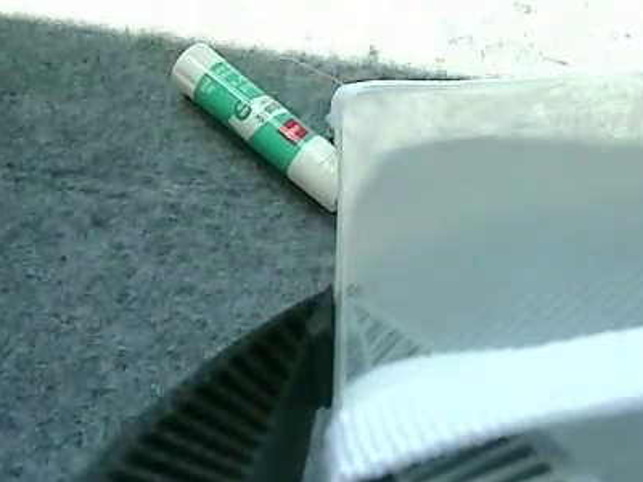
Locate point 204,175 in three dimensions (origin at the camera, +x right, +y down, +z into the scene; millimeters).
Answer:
(-45, -25, 281)

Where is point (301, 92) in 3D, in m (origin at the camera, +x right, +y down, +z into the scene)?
(-0.008, -0.058, 0.282)

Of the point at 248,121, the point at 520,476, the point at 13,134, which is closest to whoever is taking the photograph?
the point at 520,476

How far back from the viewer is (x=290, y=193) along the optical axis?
0.277 m

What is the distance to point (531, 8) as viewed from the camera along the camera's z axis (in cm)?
27.8

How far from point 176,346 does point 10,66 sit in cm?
13.1

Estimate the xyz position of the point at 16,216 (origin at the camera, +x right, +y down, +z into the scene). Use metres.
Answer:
(-0.117, -0.010, 0.287)

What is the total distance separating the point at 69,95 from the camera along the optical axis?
29.1 cm

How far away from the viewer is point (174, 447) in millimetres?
96

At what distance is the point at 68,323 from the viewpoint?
0.279 meters

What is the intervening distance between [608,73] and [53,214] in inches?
8.63

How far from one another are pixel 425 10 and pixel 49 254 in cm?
17.3

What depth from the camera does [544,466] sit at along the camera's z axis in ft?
0.289

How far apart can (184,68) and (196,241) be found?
6.5 cm

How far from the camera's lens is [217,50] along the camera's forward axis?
288 mm

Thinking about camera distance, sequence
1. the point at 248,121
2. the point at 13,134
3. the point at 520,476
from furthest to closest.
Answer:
1. the point at 13,134
2. the point at 248,121
3. the point at 520,476

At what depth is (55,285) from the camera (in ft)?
0.924

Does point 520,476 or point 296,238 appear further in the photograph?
point 296,238

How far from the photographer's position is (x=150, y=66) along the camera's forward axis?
0.950 ft

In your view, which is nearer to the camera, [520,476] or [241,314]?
[520,476]

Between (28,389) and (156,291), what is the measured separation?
5.8cm
